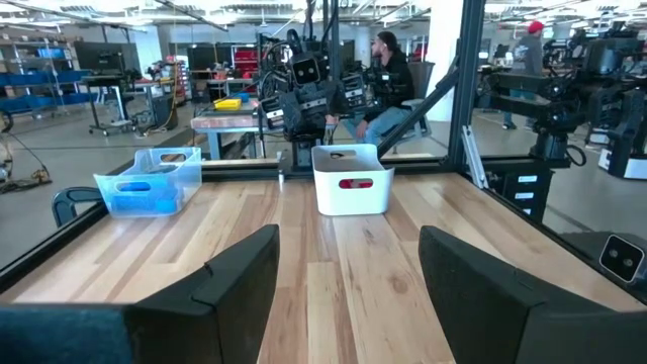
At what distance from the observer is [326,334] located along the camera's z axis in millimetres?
313

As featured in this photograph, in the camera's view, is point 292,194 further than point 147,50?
No

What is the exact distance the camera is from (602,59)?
0.633m

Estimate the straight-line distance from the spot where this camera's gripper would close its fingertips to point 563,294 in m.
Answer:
0.059

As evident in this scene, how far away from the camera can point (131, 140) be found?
13.856ft

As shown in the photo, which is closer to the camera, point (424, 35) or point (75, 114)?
point (424, 35)

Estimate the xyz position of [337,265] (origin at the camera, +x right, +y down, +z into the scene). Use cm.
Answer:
(1.4, 10.3, 41.9)

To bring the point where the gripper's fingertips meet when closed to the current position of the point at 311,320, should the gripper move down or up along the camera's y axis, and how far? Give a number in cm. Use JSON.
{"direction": "down", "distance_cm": 11.7}

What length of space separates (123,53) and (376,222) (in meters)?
4.644

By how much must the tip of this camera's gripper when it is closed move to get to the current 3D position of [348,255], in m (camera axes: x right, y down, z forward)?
(0.020, 0.075, 0.332)

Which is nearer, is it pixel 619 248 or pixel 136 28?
pixel 619 248

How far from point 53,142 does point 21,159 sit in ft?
1.969

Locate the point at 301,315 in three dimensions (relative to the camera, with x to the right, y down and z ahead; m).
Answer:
(-0.025, 0.135, 0.337)

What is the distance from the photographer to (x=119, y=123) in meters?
4.214

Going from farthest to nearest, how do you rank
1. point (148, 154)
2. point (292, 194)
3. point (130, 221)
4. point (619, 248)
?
1. point (148, 154)
2. point (292, 194)
3. point (130, 221)
4. point (619, 248)

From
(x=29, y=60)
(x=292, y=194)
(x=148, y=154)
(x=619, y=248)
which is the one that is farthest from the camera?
(x=29, y=60)

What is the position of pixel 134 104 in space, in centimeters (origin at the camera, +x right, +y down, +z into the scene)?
(-250.0, -105.4, 425.3)

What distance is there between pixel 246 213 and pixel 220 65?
12.626 feet

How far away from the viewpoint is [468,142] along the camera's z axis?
73.2 centimetres

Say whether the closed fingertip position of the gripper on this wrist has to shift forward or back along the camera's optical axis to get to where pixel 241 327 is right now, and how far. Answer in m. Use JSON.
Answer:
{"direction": "back", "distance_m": 0.039}

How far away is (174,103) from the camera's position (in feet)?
12.900

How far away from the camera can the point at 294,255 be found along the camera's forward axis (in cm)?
44.4

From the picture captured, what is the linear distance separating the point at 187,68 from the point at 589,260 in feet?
14.569

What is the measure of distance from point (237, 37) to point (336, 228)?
13.339ft

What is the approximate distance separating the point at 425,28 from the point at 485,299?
4209 millimetres

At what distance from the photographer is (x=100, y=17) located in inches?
149.28

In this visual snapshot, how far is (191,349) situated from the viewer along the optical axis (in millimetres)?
49
